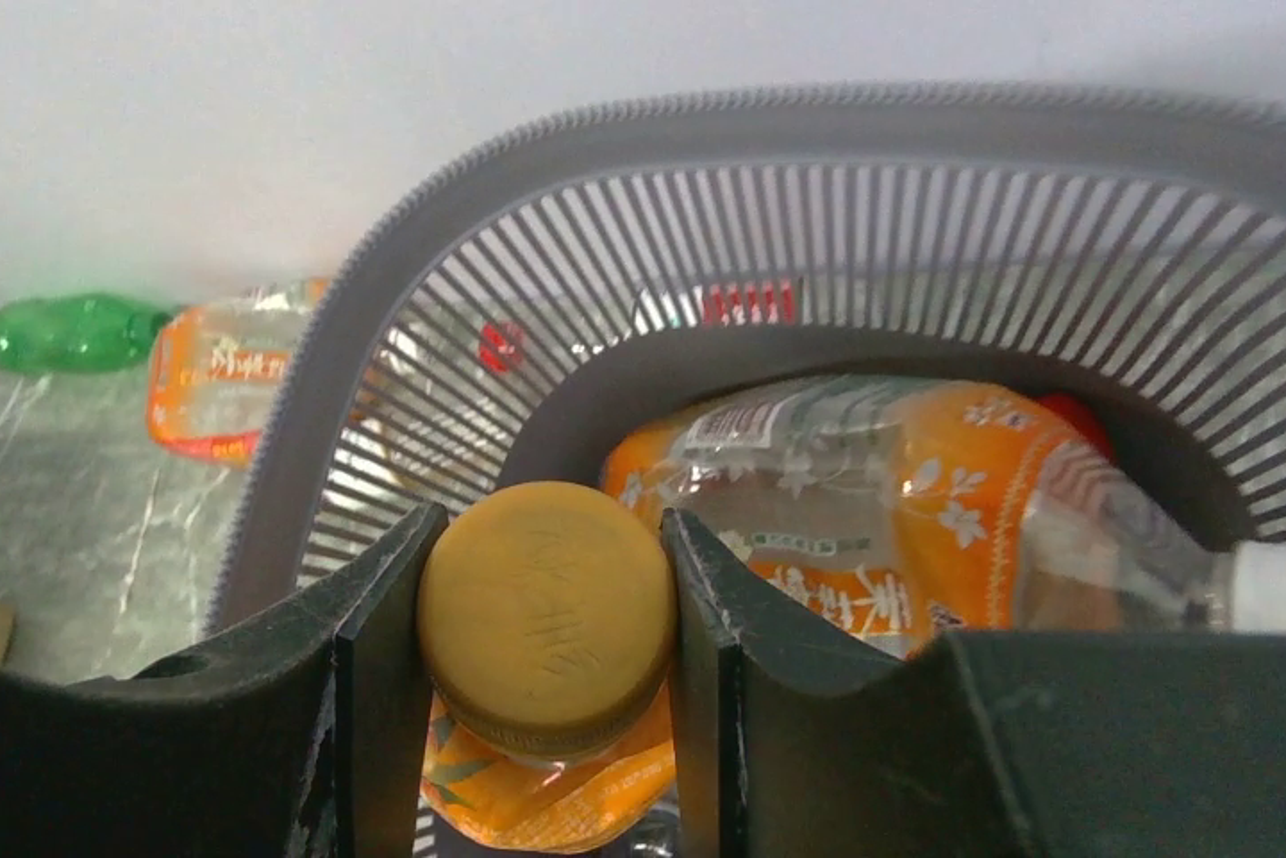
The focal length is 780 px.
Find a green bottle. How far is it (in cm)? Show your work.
Pixel: (90, 331)
Opposite edges: (73, 296), (75, 373)
Size in pixels = √((75 - 73)² + (373 - 296)²) = 77 px
True size ≈ 6.2 cm
Distance from the camera = focal length · true size / size in pixels = 780 · 6.2 / 77 = 62.8 cm
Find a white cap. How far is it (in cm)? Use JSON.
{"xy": [1285, 572], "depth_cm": 16.0}
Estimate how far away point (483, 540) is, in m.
0.114
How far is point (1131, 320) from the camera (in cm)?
18.0
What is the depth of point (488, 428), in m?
0.248
